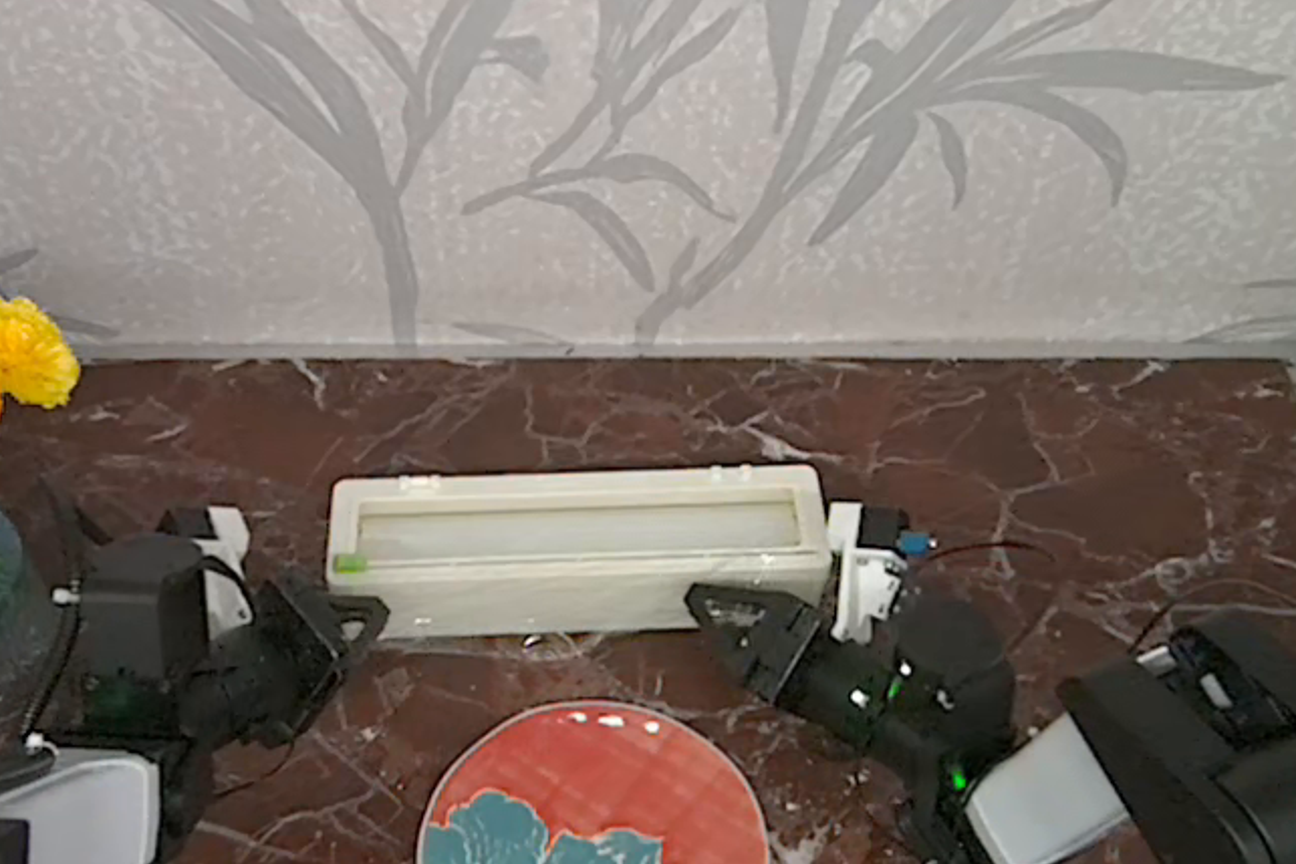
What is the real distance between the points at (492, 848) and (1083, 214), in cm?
68.0
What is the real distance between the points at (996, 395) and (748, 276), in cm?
22.4
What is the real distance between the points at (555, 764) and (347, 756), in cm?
14.2
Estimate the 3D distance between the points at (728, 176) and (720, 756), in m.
0.46
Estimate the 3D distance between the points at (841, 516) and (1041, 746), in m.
0.25
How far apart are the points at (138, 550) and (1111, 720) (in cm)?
48.4
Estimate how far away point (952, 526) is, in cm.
112.9
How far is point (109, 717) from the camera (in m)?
0.74
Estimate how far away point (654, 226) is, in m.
1.18
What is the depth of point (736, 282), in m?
1.22
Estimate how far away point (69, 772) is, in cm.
65.2
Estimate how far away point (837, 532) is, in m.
0.95
